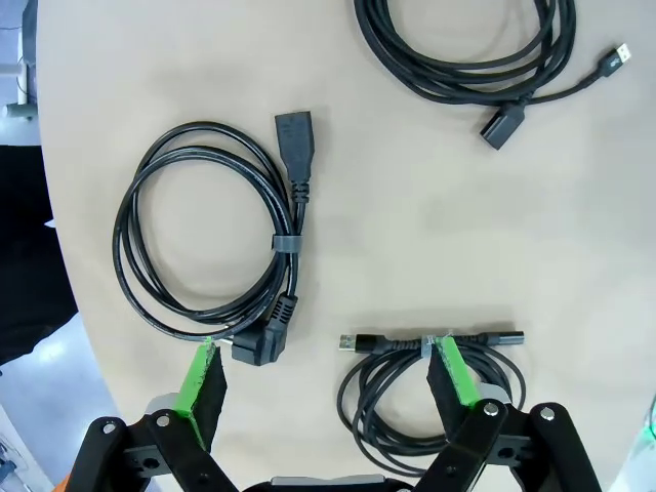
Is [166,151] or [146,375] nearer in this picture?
[166,151]

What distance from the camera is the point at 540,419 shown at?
0.085m

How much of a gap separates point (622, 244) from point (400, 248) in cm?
18.4

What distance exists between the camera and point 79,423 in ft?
5.835

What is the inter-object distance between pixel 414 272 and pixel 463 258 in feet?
0.120

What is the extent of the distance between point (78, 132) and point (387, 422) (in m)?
0.376

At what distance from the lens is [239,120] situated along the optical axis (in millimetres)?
245

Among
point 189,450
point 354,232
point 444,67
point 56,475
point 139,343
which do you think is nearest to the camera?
point 189,450

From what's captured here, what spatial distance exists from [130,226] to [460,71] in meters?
0.278

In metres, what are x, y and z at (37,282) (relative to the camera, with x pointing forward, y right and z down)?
(0.453, -0.450, 0.046)

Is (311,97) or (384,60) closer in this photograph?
(384,60)

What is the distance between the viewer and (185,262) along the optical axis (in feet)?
0.933

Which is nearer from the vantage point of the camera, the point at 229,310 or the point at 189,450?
the point at 189,450

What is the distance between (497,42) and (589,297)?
205 millimetres

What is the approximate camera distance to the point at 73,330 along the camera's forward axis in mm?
1525

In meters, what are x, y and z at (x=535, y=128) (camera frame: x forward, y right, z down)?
(0.217, 0.143, -0.085)

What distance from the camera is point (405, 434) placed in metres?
0.305

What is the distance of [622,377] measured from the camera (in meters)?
0.258

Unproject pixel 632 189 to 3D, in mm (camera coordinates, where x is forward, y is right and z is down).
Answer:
(214, 236, -49)

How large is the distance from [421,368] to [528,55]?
0.248m

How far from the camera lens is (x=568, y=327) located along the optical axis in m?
0.253

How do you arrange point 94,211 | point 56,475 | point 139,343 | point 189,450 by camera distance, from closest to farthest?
point 189,450 → point 94,211 → point 139,343 → point 56,475

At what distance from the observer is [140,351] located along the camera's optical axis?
0.320 m
